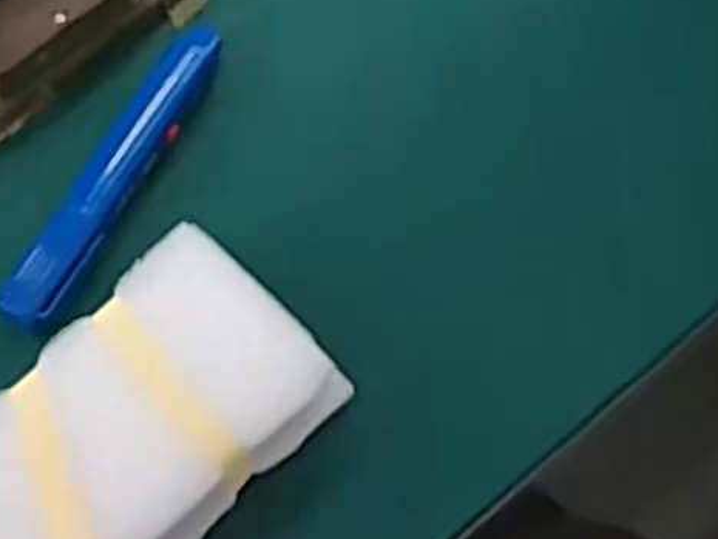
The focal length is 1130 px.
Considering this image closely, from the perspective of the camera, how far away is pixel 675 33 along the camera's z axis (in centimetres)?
50.0

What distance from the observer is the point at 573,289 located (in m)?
0.471

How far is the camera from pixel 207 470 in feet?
1.255

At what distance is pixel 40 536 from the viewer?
14.25 inches

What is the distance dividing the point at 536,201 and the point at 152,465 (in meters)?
0.199

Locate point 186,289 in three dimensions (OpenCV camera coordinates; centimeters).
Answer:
(-6.1, 0.7, 39.3)

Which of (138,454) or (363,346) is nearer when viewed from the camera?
(138,454)

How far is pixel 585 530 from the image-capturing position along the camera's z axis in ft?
2.039

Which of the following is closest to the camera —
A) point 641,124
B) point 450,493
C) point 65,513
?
point 65,513

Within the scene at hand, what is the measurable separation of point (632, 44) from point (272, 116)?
0.505 ft

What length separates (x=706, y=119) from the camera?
1.621ft

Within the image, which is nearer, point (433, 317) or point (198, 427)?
point (198, 427)

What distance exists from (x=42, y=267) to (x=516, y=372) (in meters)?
0.191

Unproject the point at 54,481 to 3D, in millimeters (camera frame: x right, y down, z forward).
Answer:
(-102, 71, 368)

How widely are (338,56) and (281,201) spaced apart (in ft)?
0.221

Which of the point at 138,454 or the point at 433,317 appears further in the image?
the point at 433,317

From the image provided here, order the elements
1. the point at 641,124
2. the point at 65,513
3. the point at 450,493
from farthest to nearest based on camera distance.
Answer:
the point at 641,124
the point at 450,493
the point at 65,513

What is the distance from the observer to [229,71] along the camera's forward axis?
46.4cm

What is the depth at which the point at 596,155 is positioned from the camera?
0.485m

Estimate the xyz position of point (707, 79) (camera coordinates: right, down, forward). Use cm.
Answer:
(14.2, -7.8, 49.7)

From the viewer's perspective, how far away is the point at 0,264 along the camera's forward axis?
1.437ft

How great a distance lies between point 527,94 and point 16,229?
0.714 ft

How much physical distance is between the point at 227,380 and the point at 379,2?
0.183 m
